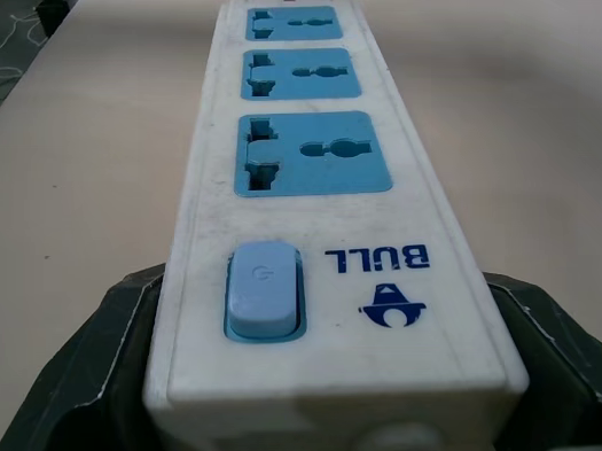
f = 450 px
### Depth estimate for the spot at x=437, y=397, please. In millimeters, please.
around 62 millimeters

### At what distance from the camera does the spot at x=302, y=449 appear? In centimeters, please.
around 6.6 centimeters

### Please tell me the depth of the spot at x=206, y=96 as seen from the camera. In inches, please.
around 4.7 inches

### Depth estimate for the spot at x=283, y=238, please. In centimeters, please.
around 7.9 centimeters

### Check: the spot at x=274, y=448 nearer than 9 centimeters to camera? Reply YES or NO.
YES

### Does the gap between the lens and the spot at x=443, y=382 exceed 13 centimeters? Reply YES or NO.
NO

